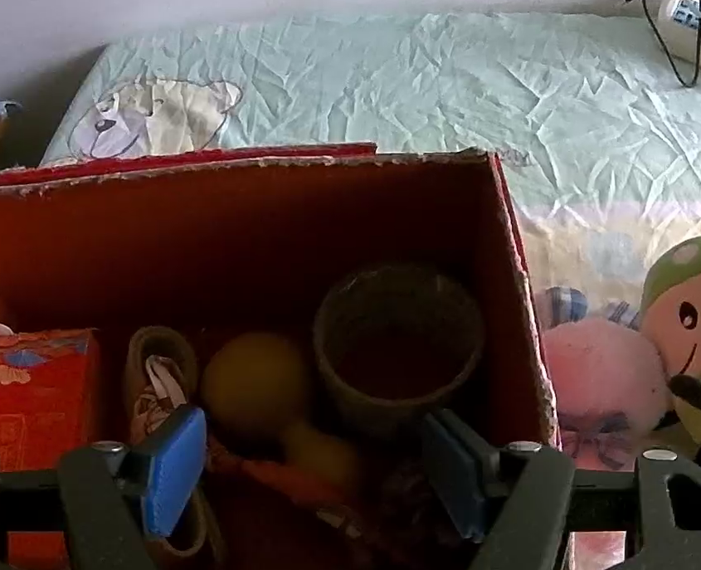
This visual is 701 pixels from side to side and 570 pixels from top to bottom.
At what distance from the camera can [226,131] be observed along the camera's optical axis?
50.0 cm

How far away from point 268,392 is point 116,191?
0.121 meters

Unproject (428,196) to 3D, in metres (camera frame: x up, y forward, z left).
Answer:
(0.041, 0.286, -0.037)

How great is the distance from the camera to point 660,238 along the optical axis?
0.403 metres

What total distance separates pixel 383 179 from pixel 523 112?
274 millimetres

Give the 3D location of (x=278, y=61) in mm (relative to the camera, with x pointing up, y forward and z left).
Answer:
(215, 567, 68)

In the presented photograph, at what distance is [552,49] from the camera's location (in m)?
0.560

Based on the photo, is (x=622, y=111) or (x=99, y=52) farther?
(x=99, y=52)

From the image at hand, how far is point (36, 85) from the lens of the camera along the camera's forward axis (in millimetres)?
670

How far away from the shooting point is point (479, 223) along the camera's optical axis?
0.970 feet

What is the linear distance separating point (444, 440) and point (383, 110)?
0.433 meters

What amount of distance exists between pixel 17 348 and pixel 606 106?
0.495m

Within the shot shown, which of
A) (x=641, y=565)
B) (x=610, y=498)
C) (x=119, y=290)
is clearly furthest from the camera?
(x=119, y=290)

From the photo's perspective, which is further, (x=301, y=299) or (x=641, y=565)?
(x=301, y=299)

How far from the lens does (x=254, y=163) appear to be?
0.270m

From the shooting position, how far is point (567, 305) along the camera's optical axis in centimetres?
35.4

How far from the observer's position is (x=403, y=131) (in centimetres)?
48.8

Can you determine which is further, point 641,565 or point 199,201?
point 199,201

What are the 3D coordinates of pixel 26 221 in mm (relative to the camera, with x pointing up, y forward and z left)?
(33, 293, 170)

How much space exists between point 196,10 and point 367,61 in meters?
0.209

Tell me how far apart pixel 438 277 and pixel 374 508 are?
4.76 inches

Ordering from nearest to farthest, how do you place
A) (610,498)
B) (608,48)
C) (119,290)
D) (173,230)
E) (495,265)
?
(610,498) < (495,265) < (173,230) < (119,290) < (608,48)

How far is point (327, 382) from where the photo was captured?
290 mm
